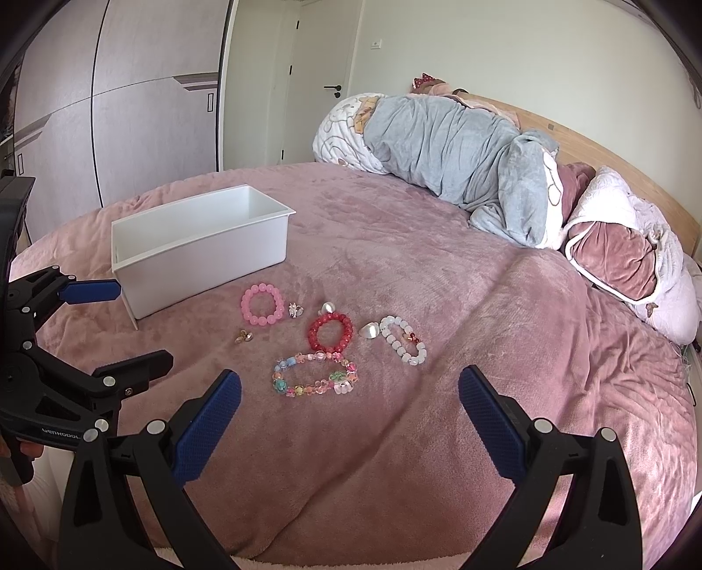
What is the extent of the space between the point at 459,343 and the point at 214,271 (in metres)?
0.37

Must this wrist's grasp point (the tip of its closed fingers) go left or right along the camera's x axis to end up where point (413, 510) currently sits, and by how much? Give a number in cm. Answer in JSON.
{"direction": "right", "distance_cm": 5.1}

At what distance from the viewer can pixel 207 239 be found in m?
0.33

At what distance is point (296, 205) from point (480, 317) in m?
0.53

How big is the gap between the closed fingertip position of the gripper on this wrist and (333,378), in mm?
148

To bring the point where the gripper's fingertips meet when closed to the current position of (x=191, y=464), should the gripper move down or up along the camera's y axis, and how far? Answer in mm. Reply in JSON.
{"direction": "down", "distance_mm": 17}

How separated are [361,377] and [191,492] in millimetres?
209

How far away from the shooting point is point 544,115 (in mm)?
887

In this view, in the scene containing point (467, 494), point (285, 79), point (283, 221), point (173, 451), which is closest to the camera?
point (173, 451)

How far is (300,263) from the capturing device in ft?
1.53

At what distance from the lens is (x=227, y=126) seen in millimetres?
1943

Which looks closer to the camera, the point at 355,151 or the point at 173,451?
the point at 173,451

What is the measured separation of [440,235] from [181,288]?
584 mm

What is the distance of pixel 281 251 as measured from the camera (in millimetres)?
449

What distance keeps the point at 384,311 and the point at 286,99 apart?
277.0 cm

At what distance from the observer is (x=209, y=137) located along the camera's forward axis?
4.868 ft

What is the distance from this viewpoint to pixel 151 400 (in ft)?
0.69

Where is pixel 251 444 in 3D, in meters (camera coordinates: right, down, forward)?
(-0.088, 0.136, 0.200)

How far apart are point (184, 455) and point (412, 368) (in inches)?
11.05

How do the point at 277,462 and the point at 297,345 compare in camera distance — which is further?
the point at 297,345

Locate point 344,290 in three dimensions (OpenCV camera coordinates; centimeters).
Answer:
(-1.0, -0.2, 41.5)

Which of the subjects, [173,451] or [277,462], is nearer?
[173,451]

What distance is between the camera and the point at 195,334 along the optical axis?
30.2cm

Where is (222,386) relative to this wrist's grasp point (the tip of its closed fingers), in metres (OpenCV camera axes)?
(-0.050, 0.000, -0.039)

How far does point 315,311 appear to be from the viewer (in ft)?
1.22

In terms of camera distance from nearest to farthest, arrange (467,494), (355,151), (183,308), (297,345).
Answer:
(467,494)
(297,345)
(183,308)
(355,151)

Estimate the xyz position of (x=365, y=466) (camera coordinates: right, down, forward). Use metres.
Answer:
(0.014, 0.160, 0.208)
